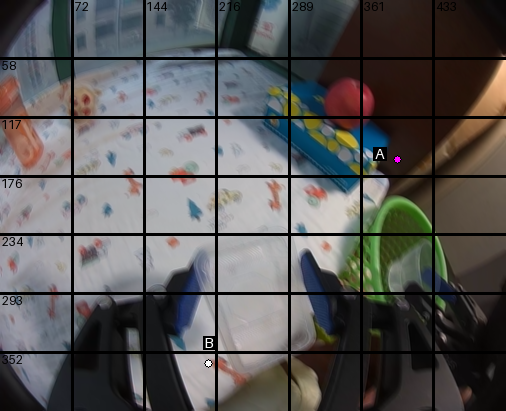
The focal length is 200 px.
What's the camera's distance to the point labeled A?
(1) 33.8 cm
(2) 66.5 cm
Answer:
(1) 33.8 cm
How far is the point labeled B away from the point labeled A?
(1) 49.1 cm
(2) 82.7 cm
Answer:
(1) 49.1 cm
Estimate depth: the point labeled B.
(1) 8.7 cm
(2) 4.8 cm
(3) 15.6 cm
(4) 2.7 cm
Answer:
(3) 15.6 cm
